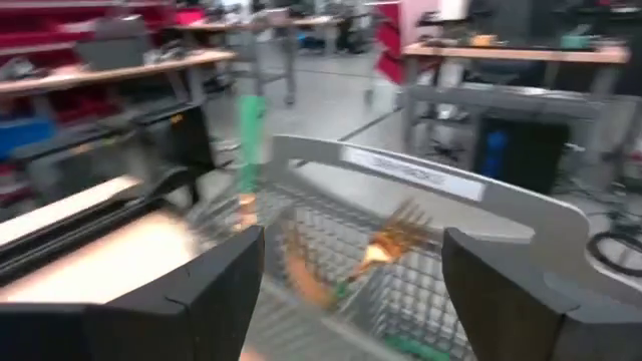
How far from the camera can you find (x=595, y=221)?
178.0 cm

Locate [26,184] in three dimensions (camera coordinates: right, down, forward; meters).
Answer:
(-1.656, 0.007, 1.794)

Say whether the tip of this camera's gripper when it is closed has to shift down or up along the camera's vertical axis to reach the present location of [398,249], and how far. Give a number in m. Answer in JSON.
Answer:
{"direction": "down", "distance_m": 0.032}

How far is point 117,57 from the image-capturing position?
2509mm

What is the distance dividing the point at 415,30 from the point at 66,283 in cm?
290.3

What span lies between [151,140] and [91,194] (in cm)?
173.9

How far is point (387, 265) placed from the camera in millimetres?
252

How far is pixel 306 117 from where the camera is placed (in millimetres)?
3566

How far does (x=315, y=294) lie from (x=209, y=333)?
0.470 ft

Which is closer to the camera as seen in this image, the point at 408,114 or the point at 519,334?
the point at 519,334

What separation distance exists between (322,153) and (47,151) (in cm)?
210.6

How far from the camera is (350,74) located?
5148 mm

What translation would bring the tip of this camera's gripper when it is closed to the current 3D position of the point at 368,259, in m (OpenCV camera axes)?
(0.026, 0.042, 0.147)

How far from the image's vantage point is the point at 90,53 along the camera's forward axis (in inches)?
94.90

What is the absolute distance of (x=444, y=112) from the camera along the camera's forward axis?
2706 millimetres

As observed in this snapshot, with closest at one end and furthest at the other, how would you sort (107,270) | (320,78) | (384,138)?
(107,270) → (384,138) → (320,78)

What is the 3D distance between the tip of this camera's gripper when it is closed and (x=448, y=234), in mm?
30

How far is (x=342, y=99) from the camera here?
4.069 metres

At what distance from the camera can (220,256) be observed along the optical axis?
3.07 inches

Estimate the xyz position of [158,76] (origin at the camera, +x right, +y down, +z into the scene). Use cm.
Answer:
(-150.8, -97.7, 296.7)

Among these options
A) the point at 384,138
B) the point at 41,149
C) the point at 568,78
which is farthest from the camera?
the point at 384,138

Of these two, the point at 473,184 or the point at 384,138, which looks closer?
the point at 473,184

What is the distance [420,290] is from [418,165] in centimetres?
10.3

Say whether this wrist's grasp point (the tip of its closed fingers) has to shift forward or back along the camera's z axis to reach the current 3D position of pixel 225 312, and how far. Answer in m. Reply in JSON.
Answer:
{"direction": "back", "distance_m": 0.037}

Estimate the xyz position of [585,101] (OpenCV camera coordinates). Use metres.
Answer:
(1.540, -0.475, 1.880)

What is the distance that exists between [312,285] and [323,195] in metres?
0.097

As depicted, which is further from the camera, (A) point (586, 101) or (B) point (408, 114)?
(B) point (408, 114)
